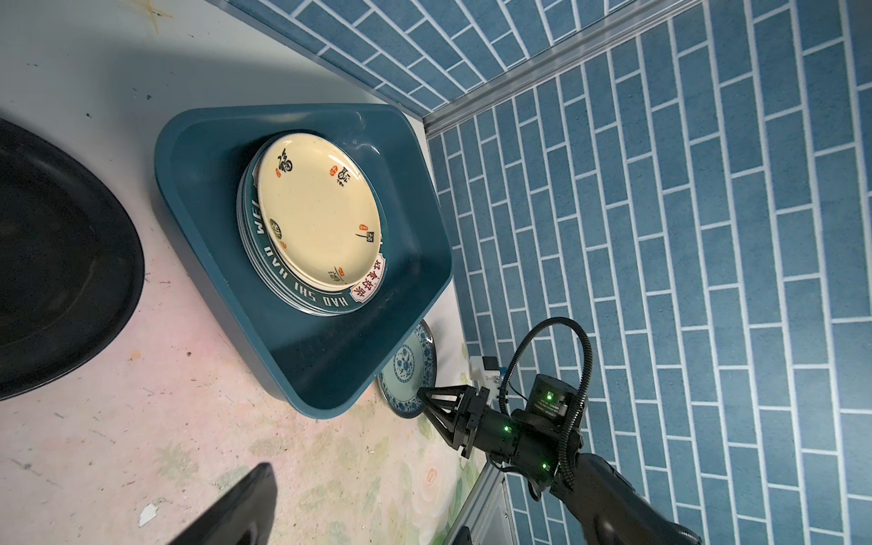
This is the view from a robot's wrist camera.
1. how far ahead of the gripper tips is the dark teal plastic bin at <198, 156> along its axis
0.213 metres
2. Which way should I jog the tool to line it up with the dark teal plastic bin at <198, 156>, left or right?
Left
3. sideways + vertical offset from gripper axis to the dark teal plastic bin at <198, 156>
Left by 0.181 metres, up by 0.073 metres
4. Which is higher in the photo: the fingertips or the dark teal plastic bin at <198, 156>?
The dark teal plastic bin at <198, 156>
